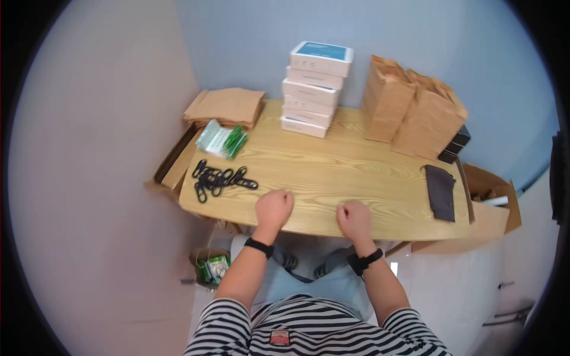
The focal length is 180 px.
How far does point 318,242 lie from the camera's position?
115.4 cm

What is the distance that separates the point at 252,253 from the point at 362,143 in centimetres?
56.1

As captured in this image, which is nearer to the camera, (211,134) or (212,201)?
(212,201)

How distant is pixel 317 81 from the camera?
0.50 meters

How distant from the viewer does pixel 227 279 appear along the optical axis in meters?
0.36

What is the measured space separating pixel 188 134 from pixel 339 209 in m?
0.77

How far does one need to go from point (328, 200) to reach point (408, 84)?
472mm

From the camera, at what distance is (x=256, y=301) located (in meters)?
0.51

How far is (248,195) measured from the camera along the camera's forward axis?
555mm

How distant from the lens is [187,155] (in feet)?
2.11

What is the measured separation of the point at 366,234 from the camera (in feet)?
1.47

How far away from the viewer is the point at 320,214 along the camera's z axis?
1.739ft

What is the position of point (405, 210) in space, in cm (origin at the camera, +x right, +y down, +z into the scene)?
(39.9, 11.1, 52.0)

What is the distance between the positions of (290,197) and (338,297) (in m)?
0.38

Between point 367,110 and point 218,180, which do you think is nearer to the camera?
point 218,180

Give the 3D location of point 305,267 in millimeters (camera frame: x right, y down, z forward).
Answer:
(120, 606, 1125)

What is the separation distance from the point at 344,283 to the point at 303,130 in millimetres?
583

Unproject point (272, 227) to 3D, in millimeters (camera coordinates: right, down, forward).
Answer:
(-40, 127, 460)

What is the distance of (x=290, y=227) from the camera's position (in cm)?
51.2

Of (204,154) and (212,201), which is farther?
(204,154)

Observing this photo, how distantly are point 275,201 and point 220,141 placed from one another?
13.55 inches
